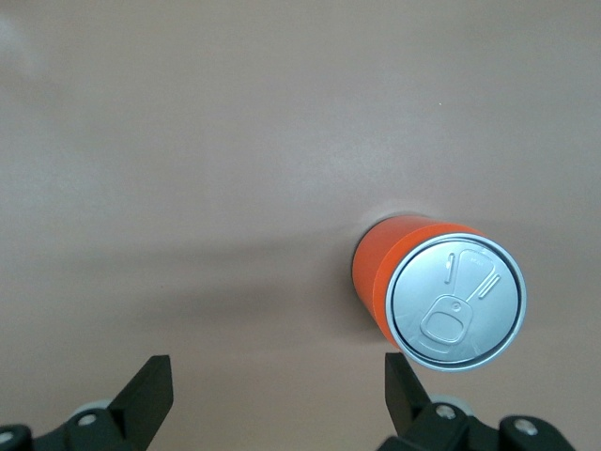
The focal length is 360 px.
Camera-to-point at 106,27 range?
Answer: 577 mm
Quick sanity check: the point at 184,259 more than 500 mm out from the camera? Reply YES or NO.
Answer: YES
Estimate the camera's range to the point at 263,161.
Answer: 601 mm
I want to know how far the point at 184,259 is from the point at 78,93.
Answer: 321 mm
